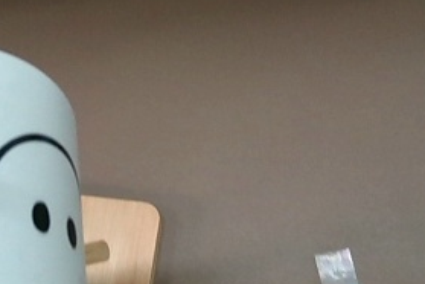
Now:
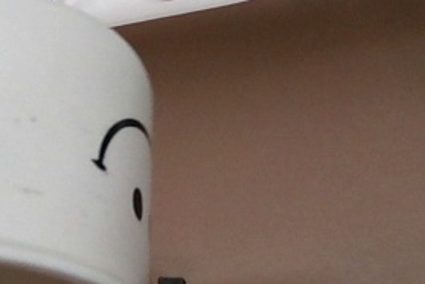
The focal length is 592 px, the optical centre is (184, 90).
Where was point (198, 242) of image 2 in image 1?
[213, 182]
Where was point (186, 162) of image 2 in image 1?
[204, 102]
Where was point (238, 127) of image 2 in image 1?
[260, 69]
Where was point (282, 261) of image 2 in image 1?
[298, 207]
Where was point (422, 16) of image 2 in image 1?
out of view
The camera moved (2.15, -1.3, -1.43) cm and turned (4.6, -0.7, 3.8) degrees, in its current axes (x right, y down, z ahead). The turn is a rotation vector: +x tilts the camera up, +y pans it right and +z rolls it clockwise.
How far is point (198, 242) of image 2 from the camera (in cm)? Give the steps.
Match in image 1: (213, 182)
Lens distortion: small
Without the rotation = (213, 182) rotated by (-4.6, 0.7, -3.8) degrees = (228, 229)
Parallax in x = 228 − 198 = 30 px
Pixels from centre = 228 − 184 = 44 px
Depth = (focal length × move right − pixels from centre × move ahead) ÷ parallax = (592 × 2.15 − 44 × (-1.43)) ÷ 30 = (1272.8 − (-62.92)) ÷ 30 = 1335.72 ÷ 30 = 44.5 cm
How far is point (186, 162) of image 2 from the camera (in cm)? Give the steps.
Match in image 1: (204, 102)
Lens distortion: small
Without the rotation = (204, 102) rotated by (-4.6, 0.7, -3.8) degrees = (214, 148)
Parallax in x = 214 − 186 = 28 px
Pixels from centre = 214 − 184 = 30 px
Depth = (focal length × move right − pixels from centre × move ahead) ÷ parallax = (592 × 2.15 − 30 × (-1.43)) ÷ 28 = (1272.8 − (-42.9)) ÷ 28 = 1315.7 ÷ 28 = 47.0 cm
